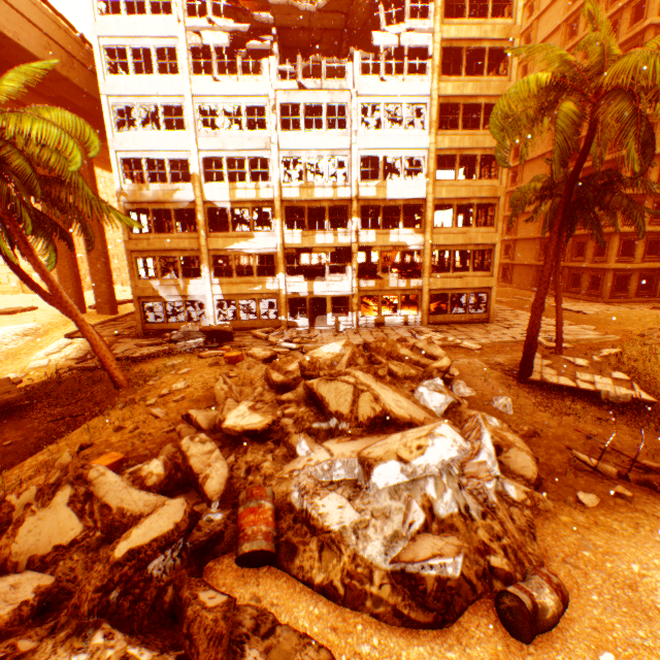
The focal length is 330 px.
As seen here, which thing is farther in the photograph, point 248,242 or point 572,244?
point 572,244

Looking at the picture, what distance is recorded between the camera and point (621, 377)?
12.3 m

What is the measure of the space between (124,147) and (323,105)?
1257 cm

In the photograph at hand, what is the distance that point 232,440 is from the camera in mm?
7344

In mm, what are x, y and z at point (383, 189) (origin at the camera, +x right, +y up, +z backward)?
(3483, 9231, -21641)

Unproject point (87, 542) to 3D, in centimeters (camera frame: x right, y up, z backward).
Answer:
(-316, -277, -430)

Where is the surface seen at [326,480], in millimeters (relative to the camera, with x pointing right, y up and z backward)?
(-63, -2604, -5727)

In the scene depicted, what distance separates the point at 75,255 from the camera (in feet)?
99.3

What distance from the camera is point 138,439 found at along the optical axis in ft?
24.4

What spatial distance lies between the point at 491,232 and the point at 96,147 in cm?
2244

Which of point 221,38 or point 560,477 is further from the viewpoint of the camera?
point 221,38

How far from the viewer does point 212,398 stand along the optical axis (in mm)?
9805

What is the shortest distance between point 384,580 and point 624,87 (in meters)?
14.0

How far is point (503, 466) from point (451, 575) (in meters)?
4.15

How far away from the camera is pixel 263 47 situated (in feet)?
64.5

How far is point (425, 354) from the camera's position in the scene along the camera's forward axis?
12359 millimetres

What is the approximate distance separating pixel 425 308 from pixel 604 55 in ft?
49.8

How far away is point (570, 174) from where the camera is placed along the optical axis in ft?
39.0

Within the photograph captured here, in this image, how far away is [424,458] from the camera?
212 inches

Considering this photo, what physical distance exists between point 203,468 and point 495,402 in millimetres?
9050

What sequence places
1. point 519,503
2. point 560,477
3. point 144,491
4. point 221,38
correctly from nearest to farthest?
point 144,491
point 519,503
point 560,477
point 221,38

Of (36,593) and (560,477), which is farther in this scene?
(560,477)

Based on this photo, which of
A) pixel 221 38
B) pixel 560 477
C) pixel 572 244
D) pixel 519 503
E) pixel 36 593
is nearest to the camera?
pixel 36 593
